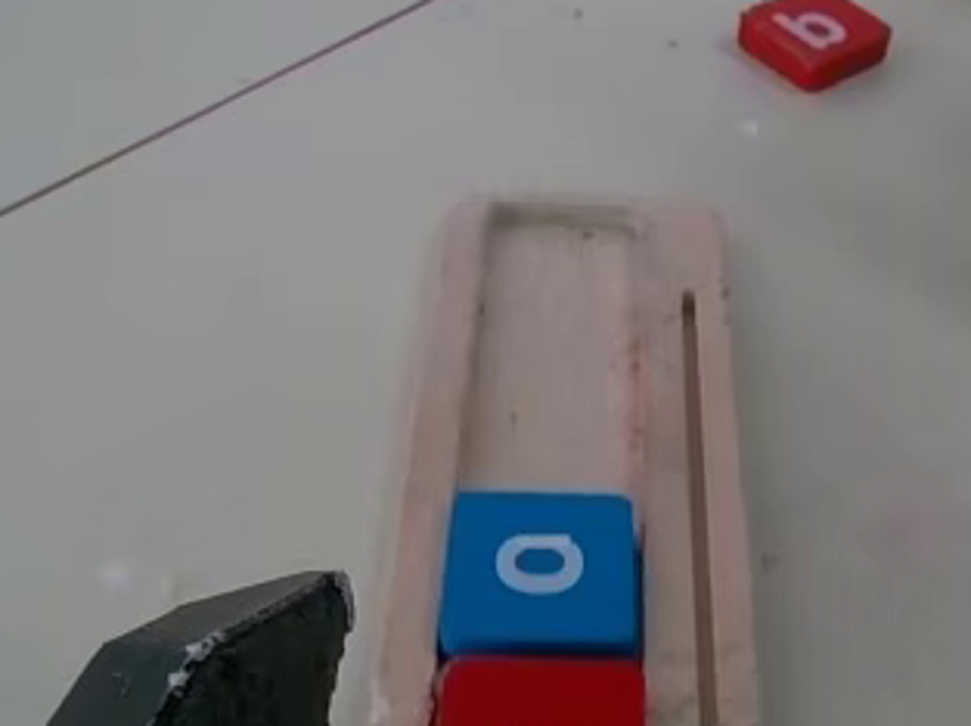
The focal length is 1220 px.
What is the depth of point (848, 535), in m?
0.215
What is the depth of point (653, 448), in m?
0.222
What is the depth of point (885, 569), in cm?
21.1
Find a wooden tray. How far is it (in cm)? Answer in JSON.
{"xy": [578, 336], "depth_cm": 23.9}
